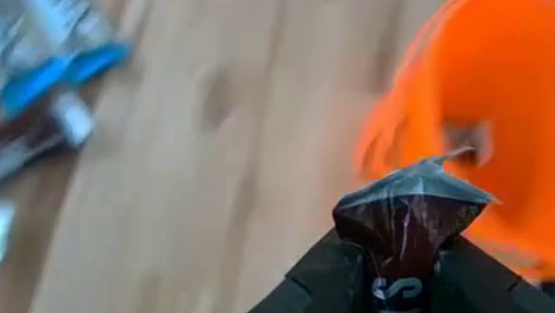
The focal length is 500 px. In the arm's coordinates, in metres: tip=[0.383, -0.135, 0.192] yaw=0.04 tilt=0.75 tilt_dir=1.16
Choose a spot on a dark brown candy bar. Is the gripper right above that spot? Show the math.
Dark brown candy bar: at (399, 244)
Where the gripper would land: (394, 240)
Gap right in the image: about -0.011 m
Gap up in the image: about -0.005 m
Image right, in the arm's axes = (cos(yaw), sin(yaw)) = (cos(0.04), sin(0.04)) = (0.999, 0.040)
Image up, in the arm's axes = (-sin(yaw), cos(yaw)) = (-0.040, 0.999)
Move = gap right * image right + gap up * image up = -0.011 * (0.999, 0.040) + (-0.005) * (-0.040, 0.999) = (-0.011, -0.005) m
Goal = tip + move = (0.383, -0.135) + (-0.011, -0.005) = (0.372, -0.140) m
Length of the move = sqrt((-0.011)^2 + (-0.005)^2) = 0.012 m
Lined up (within 0.02 m)? 0.012 < 0.02, so yes
